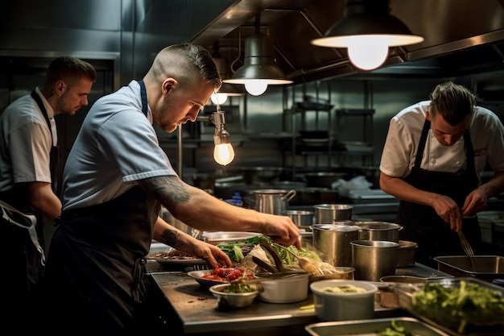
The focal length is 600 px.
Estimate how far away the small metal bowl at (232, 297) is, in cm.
202.3
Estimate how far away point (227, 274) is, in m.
2.404
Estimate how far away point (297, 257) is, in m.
2.318
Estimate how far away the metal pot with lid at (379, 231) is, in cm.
272.3
